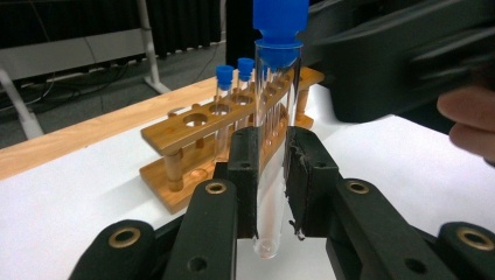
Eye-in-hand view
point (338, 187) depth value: 7.1cm
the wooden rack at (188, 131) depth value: 22.2cm
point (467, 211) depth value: 27.4cm
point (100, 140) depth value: 37.0cm
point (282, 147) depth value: 8.0cm
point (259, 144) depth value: 8.0cm
